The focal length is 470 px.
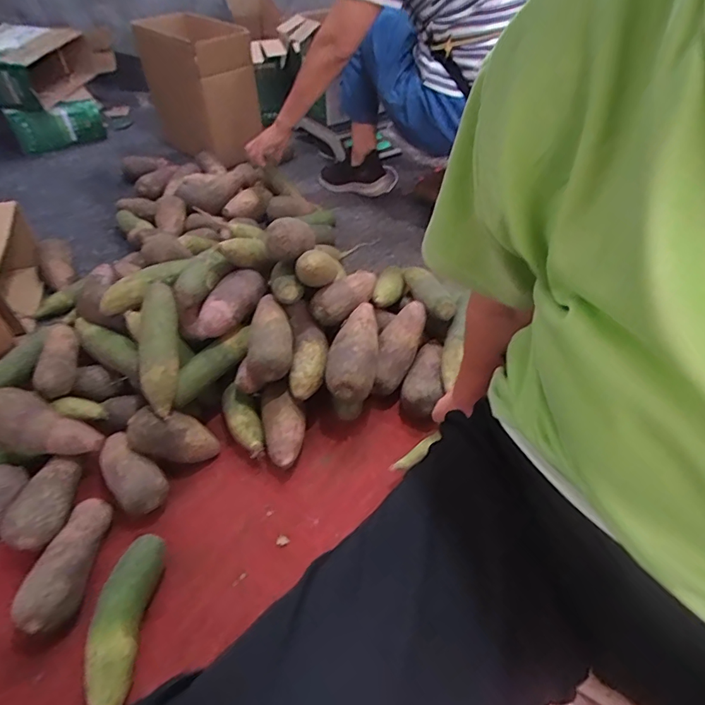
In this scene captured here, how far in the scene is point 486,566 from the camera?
30.4 cm

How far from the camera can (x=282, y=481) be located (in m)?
0.741

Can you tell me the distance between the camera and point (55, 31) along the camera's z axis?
1.556m

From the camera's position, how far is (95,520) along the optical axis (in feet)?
2.143

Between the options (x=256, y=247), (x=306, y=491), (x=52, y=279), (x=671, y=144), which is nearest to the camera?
(x=671, y=144)

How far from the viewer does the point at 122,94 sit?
196.5 centimetres

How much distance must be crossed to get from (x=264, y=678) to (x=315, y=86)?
1.124 meters

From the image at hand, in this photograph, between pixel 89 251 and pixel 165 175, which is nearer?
pixel 89 251

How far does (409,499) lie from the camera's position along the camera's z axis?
1.167ft

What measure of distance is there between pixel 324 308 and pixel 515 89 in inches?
22.99

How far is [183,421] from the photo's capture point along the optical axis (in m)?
0.733

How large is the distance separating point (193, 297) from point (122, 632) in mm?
478

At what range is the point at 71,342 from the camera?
812mm

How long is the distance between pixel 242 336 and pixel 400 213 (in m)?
0.695

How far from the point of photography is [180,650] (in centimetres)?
57.4

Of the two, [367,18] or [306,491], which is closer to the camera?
[306,491]

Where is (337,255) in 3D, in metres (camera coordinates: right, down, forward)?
(-0.036, -0.237, 1.150)

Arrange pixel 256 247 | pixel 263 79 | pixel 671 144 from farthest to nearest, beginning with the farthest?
pixel 263 79, pixel 256 247, pixel 671 144

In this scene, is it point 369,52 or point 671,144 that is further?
point 369,52

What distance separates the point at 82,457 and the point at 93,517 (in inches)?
5.08

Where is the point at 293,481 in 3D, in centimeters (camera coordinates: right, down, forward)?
(-9.3, 20.2, 74.0)

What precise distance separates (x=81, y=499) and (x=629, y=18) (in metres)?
0.776

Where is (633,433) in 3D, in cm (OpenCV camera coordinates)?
(12.2, 3.5, 20.5)
